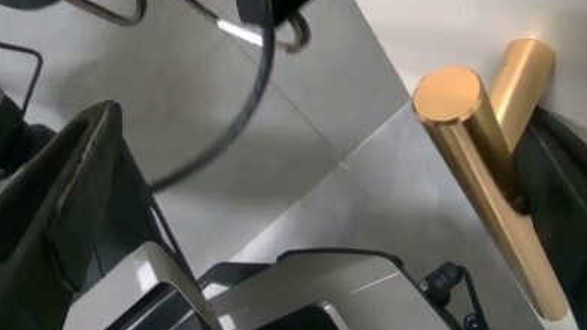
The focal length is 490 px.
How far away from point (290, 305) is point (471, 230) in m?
0.33

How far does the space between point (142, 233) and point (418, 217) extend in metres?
0.51

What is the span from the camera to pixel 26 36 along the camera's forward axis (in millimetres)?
647

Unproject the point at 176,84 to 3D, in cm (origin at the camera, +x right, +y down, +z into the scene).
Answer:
(-18.4, -12.8, 75.8)

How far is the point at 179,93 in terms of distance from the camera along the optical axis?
2.535 ft

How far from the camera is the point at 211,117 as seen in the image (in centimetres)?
82.6

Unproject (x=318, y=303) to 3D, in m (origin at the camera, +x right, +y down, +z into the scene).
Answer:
(0.031, 0.171, 0.619)

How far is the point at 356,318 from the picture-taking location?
59.0 cm

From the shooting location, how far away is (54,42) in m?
0.66

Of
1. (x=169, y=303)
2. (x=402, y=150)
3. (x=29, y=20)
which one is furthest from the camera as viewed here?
(x=402, y=150)

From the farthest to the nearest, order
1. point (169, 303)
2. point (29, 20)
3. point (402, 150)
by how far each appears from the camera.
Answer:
point (402, 150) → point (29, 20) → point (169, 303)

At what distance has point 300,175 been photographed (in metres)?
1.00

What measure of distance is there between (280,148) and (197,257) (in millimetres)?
333

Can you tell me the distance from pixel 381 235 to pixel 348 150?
0.20 metres

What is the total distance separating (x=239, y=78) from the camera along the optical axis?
0.81m

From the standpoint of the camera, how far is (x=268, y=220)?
1065 mm

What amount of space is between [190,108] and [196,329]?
17.55 inches

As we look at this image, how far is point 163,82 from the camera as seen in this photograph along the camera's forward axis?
2.452 feet

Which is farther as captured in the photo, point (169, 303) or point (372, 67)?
point (372, 67)

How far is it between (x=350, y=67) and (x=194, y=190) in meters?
0.37

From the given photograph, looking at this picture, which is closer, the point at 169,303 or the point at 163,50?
the point at 169,303

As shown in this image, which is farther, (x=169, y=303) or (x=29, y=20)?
(x=29, y=20)

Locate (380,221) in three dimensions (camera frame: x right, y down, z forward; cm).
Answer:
(15.4, 10.0, 88.4)
